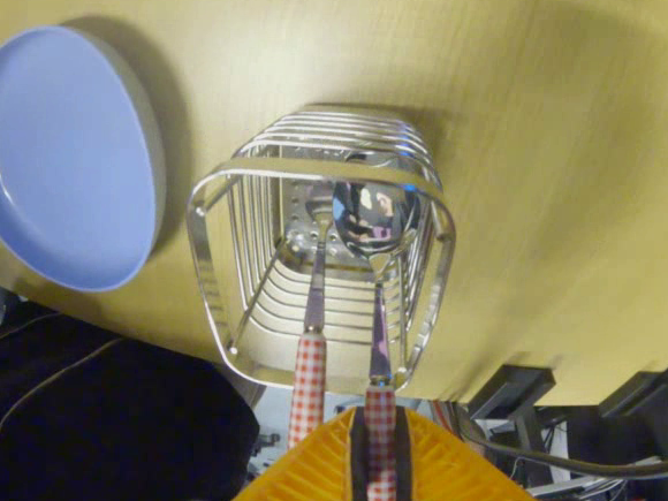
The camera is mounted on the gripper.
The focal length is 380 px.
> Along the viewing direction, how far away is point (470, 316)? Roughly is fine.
25 cm.
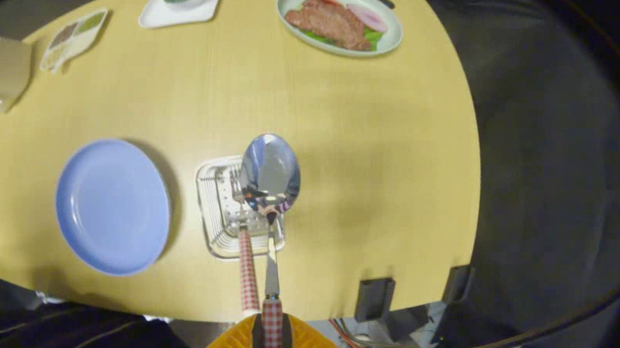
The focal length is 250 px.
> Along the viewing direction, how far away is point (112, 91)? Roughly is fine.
29 cm.
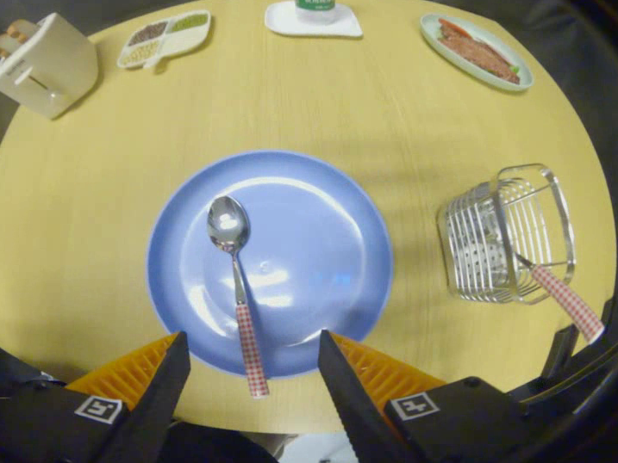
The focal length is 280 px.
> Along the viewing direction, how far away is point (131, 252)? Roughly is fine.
25 cm.
